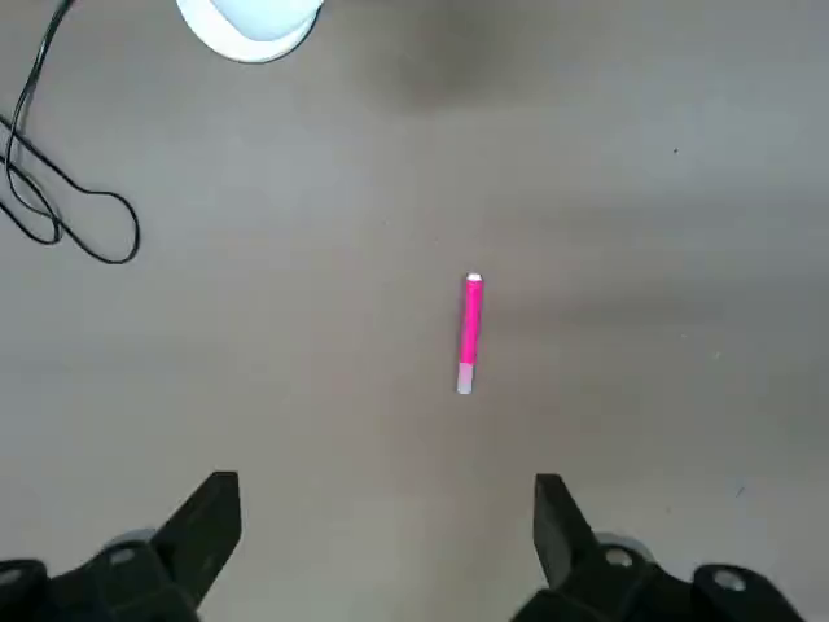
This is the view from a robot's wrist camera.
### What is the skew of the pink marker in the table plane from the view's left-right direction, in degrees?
86°

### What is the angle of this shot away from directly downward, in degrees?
13°

